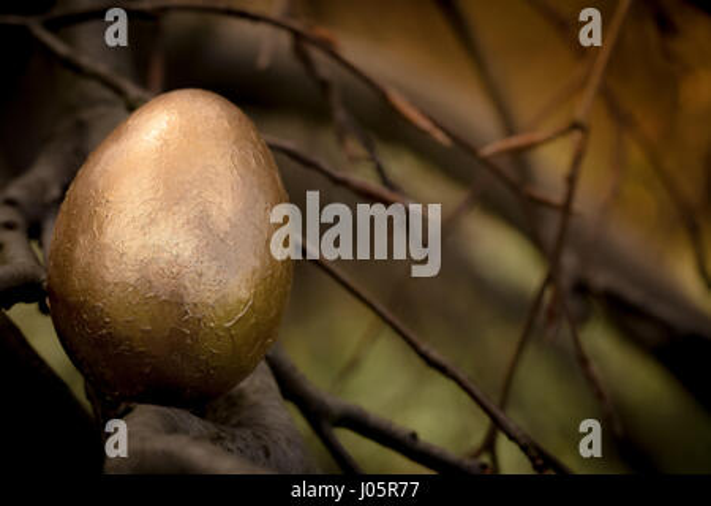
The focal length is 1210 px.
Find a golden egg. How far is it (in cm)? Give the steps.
Location: (171, 255)
Edges: (146, 400), (196, 90)
Apparent span = sqrt((196 - 146)**2 + (400 - 90)**2) = 314 px
Actual span ~ 5.9 cm
Depth = focal length * actual span / apparent span = 1210 * 5.9 / 314 = 22.7 cm
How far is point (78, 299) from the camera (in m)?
0.23
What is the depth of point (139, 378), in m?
0.23
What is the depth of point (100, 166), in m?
0.23
